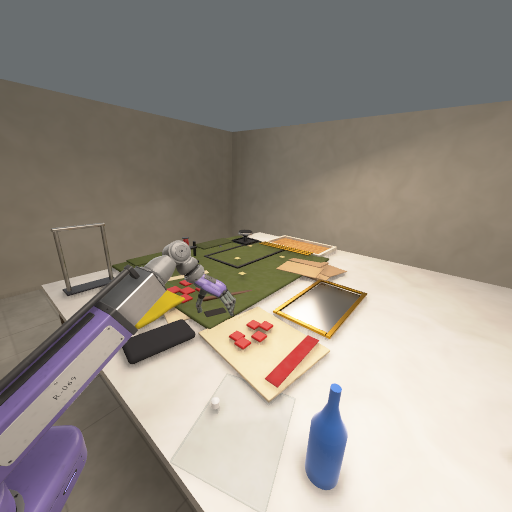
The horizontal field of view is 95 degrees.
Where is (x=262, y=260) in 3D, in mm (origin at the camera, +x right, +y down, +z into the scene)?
(68, 47, 2434)

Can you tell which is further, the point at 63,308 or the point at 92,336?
the point at 63,308

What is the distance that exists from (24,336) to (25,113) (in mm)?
2551

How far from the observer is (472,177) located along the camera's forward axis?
114.69 inches

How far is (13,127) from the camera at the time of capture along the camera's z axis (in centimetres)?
270.6

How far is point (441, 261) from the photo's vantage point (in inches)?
130.11

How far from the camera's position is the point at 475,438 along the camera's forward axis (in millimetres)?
842

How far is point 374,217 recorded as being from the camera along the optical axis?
3727mm

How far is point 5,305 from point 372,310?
4046 mm

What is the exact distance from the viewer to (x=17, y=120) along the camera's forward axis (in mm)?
2717

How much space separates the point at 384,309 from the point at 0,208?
421.5 cm

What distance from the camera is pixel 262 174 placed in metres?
4.909

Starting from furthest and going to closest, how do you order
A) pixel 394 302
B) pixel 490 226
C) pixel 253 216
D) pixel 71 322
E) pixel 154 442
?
pixel 253 216, pixel 490 226, pixel 394 302, pixel 154 442, pixel 71 322

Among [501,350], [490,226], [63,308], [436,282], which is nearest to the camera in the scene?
[501,350]

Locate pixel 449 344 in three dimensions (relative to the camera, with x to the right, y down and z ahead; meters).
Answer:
(1.101, 0.504, 1.329)

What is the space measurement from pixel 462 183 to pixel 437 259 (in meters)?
1.037

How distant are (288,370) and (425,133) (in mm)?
3634

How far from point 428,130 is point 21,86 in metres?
4.988

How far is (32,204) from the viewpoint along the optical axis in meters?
2.980

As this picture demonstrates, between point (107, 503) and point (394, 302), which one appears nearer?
point (107, 503)

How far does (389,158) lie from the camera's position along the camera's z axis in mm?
3421

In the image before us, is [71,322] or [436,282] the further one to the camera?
[436,282]

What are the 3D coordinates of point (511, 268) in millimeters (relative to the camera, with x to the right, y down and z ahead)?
(3147, 154, 2876)
